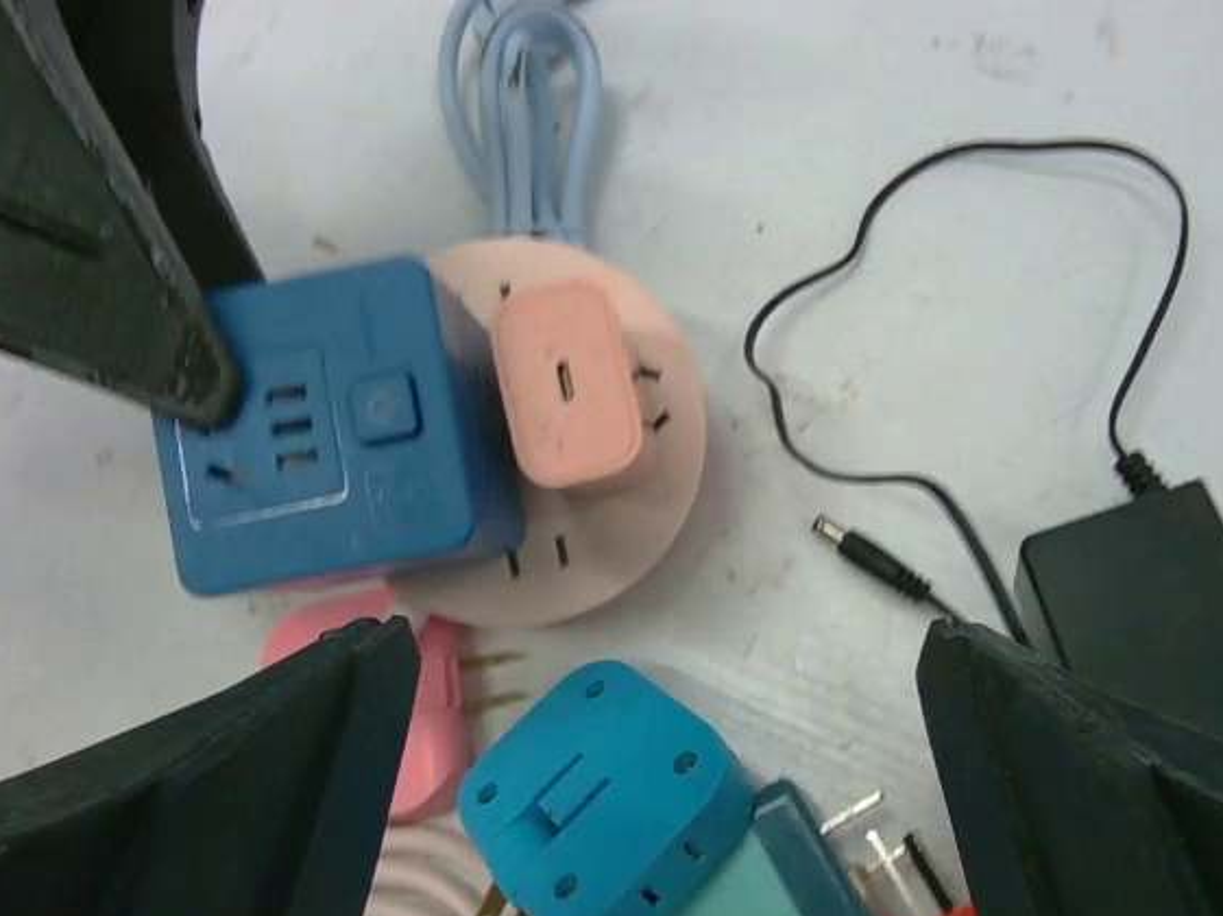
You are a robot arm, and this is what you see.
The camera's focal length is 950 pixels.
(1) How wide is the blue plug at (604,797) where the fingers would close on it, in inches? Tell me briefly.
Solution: Looks like 2 inches.
